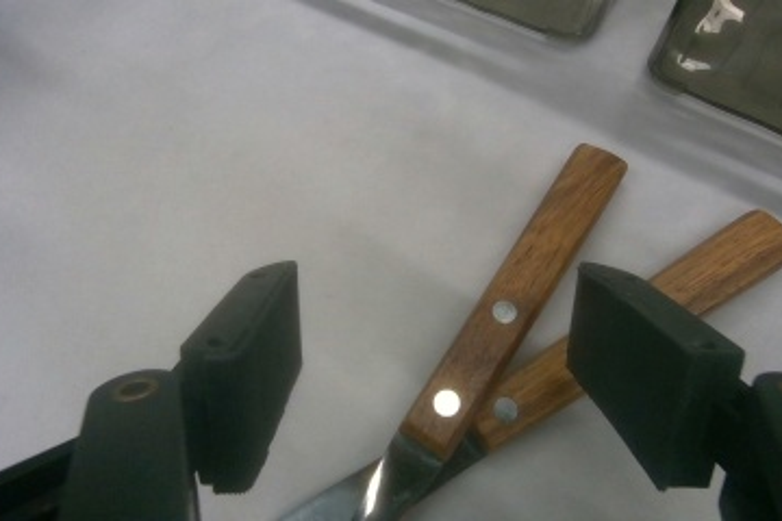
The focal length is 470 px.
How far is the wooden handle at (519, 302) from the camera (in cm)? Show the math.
True size ≈ 1.4 cm
Endpoints: (489, 283), (537, 313)
Size in pixels = sqrt((537 - 489)^2 + (313 - 283)^2) = 57 px
Depth = focal length * true size / size in pixels = 470 * 1.4 / 57 = 11.5 cm
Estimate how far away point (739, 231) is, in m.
0.123
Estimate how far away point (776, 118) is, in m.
0.136
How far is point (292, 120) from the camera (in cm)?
16.7
